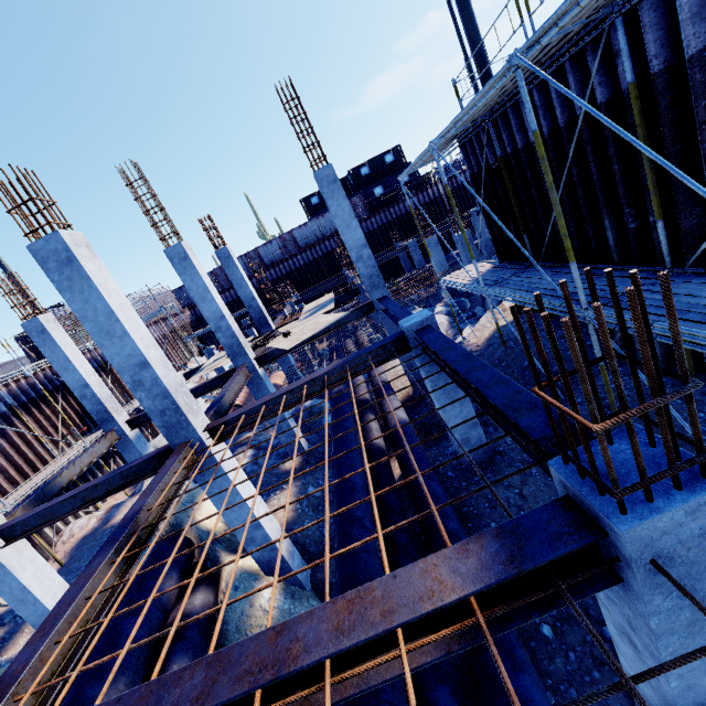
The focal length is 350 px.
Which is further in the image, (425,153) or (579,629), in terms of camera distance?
(425,153)

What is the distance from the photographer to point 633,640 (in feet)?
7.57

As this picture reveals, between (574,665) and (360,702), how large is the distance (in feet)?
8.96

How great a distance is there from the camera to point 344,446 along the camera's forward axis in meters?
8.06

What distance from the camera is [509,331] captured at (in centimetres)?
1091

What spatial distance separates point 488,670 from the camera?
382 cm

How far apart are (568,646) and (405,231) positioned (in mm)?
34000

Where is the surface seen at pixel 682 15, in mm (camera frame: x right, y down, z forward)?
(3994, -4087, 4281)

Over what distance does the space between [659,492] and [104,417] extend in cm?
1406

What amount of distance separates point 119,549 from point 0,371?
35954mm

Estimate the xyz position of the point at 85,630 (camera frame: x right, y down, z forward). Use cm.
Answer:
(-257, 266, 339)

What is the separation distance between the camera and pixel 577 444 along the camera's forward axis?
2514 millimetres

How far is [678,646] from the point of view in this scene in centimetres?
198

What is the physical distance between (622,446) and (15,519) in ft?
34.5

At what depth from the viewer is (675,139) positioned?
5020 mm

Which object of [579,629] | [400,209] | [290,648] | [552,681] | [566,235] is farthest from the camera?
[400,209]

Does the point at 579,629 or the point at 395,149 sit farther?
the point at 395,149

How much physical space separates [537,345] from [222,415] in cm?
815

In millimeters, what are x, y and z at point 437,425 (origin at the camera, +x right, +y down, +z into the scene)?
(2493, 2135, 10430)

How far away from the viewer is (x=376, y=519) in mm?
2891

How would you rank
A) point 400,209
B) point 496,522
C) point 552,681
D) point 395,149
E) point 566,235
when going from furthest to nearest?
point 395,149 > point 400,209 > point 496,522 > point 566,235 > point 552,681

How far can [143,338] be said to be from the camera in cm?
654

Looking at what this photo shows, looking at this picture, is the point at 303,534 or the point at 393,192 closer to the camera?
the point at 303,534
